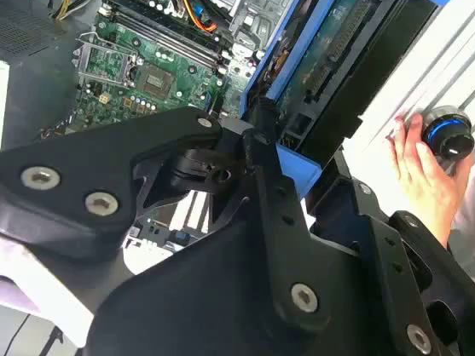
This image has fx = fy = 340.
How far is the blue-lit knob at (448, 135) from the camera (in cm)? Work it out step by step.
True span ≈ 7.3 cm
Opposite edges: (448, 106), (448, 159)
Span in the image = 159 - 106 = 53 px
Distance = focal length * true span / span in the image = 340 * 7.3 / 53 = 46.8 cm
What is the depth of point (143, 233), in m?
0.43
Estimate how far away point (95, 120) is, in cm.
47.8
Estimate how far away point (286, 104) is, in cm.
13.8
